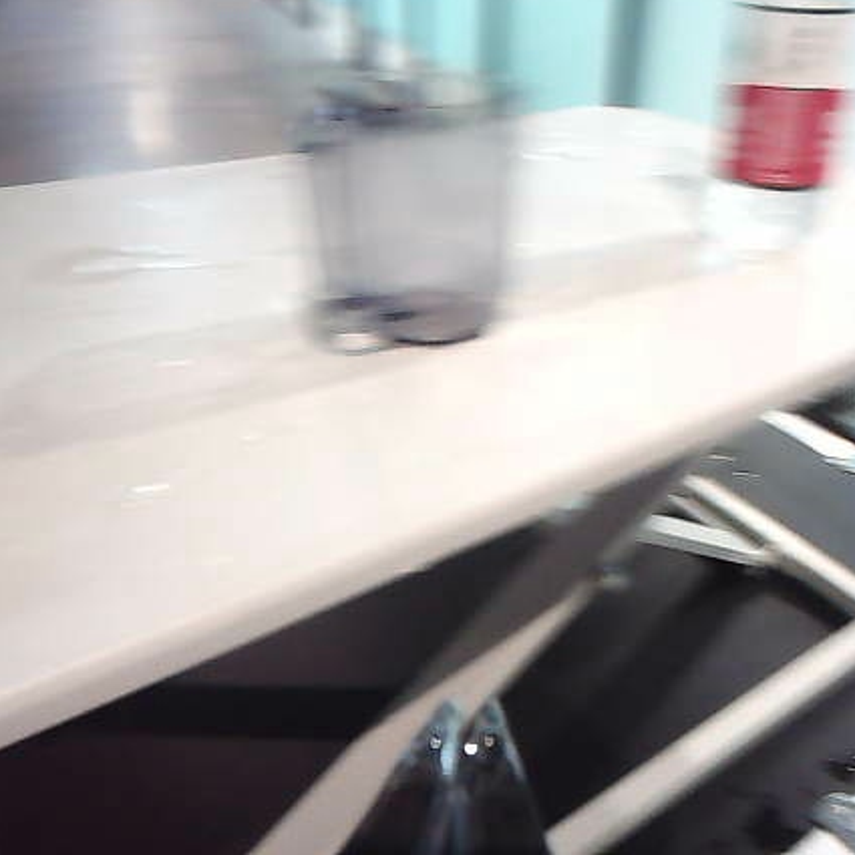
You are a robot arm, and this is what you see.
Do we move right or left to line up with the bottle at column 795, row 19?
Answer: Right
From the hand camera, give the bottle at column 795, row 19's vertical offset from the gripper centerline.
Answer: Up by 0.5 inches
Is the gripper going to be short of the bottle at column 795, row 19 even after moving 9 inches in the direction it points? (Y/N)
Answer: Y
